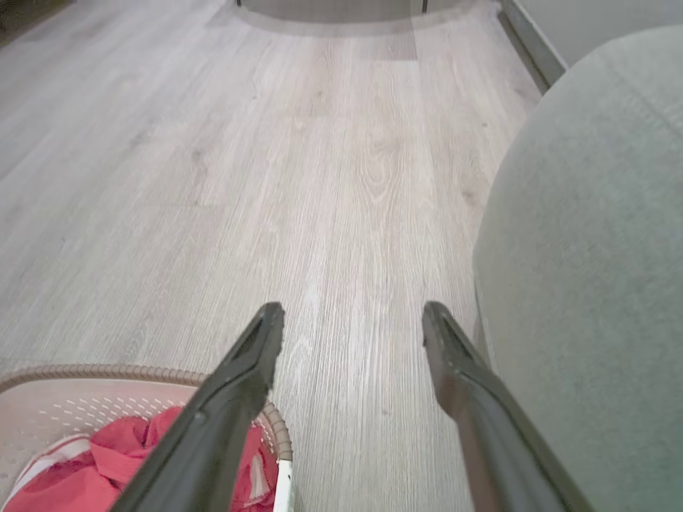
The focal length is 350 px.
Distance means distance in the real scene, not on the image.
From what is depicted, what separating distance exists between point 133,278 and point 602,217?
1.956 ft

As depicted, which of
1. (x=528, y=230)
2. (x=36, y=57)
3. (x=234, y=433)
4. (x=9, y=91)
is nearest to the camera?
(x=234, y=433)

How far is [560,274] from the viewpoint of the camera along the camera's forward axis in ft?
0.714

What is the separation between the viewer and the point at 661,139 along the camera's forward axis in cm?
17.0

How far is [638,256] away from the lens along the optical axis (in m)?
0.168

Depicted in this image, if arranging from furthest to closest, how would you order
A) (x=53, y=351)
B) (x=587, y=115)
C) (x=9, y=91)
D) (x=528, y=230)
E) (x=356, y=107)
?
1. (x=9, y=91)
2. (x=356, y=107)
3. (x=53, y=351)
4. (x=528, y=230)
5. (x=587, y=115)

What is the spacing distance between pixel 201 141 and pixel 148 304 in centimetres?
41.6

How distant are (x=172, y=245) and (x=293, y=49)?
79.3 centimetres

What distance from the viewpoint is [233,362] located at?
87mm

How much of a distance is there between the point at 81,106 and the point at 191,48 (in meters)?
0.392

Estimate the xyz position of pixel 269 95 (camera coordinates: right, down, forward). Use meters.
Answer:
(-0.183, -0.407, 0.892)

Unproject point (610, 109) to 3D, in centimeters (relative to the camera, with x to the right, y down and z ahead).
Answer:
(16.2, -8.8, 20.4)

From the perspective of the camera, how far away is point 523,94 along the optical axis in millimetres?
821

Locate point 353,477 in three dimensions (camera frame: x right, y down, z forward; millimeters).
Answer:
(12, 231, 365)

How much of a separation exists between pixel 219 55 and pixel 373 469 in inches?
46.25

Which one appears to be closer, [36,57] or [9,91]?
[9,91]

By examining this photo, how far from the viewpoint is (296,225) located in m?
0.598

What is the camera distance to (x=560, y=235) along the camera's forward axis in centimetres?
22.3

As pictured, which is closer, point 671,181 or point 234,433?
point 234,433

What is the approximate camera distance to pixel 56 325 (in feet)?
1.670

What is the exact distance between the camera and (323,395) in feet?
1.373

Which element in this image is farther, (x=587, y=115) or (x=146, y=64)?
(x=146, y=64)

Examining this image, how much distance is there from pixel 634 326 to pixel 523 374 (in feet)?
0.342
